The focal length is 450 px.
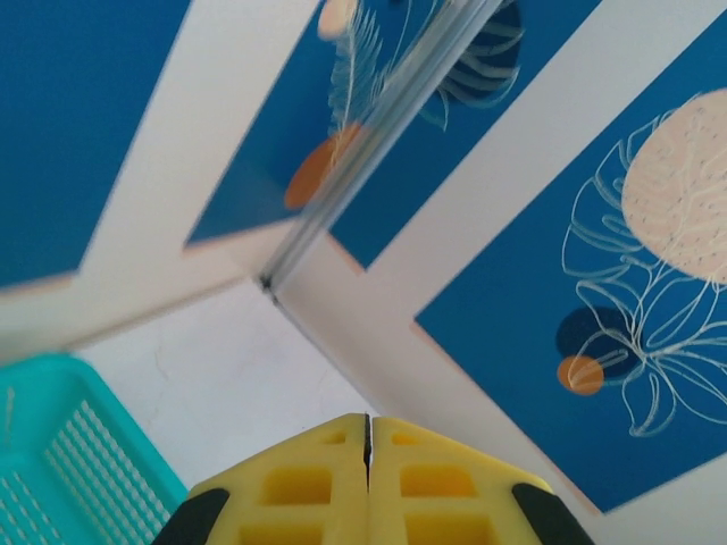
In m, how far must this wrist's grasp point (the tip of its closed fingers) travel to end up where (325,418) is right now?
0.60

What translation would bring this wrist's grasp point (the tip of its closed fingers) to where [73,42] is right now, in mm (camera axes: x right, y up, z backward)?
(-169, 167, -161)

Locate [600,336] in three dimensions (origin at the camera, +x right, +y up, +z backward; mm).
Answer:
(330, -91, -621)

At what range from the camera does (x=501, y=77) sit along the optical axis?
0.60 meters

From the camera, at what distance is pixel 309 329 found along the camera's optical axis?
2.697 feet

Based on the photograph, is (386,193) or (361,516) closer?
(361,516)

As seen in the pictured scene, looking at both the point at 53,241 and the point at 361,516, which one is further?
the point at 53,241

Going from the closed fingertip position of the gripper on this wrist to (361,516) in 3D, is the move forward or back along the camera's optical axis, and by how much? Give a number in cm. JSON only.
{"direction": "back", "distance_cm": 3.5}

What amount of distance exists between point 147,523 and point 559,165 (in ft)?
2.00

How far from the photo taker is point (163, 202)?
43.2 cm

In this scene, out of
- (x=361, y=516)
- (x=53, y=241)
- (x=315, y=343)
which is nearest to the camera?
(x=361, y=516)

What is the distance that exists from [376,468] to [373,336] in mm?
716

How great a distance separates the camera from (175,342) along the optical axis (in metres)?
0.58

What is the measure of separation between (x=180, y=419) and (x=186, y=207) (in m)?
0.24

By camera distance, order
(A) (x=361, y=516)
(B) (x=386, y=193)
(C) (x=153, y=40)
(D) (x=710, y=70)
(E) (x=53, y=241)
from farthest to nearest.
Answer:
(B) (x=386, y=193), (D) (x=710, y=70), (E) (x=53, y=241), (C) (x=153, y=40), (A) (x=361, y=516)

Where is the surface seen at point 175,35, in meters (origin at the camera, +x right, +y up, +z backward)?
(-0.129, 0.161, -0.301)

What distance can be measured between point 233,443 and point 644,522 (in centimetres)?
60.4

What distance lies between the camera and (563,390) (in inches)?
25.92

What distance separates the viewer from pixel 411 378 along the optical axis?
764 millimetres

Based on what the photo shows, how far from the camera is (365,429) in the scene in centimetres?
8.3

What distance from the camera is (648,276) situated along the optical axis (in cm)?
57.9

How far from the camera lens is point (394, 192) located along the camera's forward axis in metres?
0.70

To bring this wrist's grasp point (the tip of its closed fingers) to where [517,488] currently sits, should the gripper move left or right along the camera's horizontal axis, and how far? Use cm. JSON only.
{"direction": "right", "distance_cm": 2.0}

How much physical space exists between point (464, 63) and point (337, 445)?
0.64 m

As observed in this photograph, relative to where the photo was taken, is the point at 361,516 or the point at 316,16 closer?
the point at 361,516

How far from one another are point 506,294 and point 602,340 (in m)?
0.14

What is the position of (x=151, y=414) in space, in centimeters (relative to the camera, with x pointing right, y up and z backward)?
(-23.8, -16.0, -49.7)
